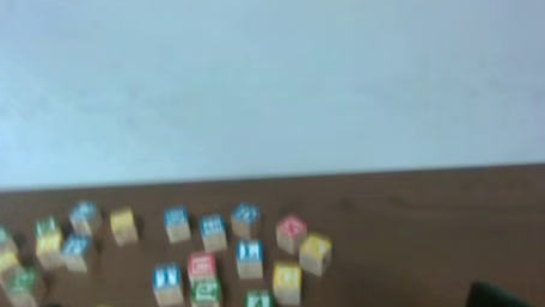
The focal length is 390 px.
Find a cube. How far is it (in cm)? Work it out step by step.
Location: (176, 215)
Edges: (173, 208), (181, 241)
Apparent span = √((181 − 173)² + (241 − 208)²) = 34 px
Physical span ≈ 4.7 cm
Depth = focal length × physical span / apparent span = 390 × 4.7 / 34 = 53.9 cm
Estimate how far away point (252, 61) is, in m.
0.536
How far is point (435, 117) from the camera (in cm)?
58.1
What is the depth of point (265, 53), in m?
0.529
